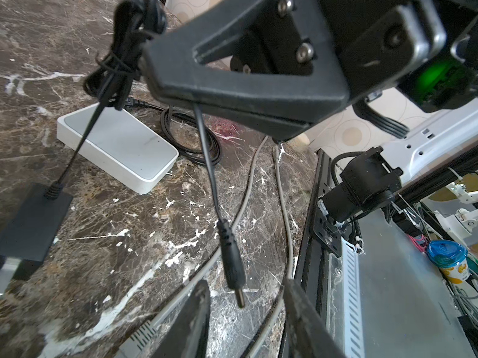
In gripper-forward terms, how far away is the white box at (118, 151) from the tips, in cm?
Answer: roughly 14.2 centimeters
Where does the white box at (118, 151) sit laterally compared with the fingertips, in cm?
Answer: left by 13.1 centimeters
